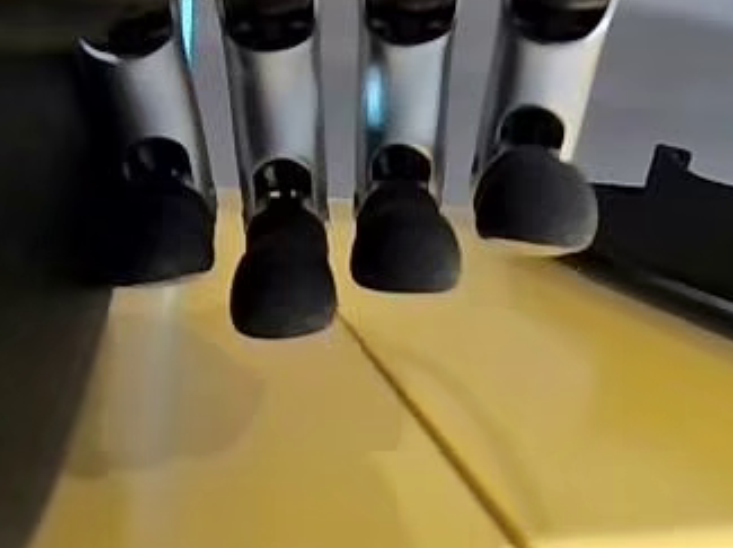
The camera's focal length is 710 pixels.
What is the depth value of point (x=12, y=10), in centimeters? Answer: 6.5 cm.
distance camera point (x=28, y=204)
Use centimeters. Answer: 8.4 cm.
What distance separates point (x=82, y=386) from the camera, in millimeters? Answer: 102 mm.
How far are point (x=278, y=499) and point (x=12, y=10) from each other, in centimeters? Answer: 9.0 cm.
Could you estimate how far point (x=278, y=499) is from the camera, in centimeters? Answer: 12.6 cm.
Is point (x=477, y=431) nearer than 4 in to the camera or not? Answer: No.
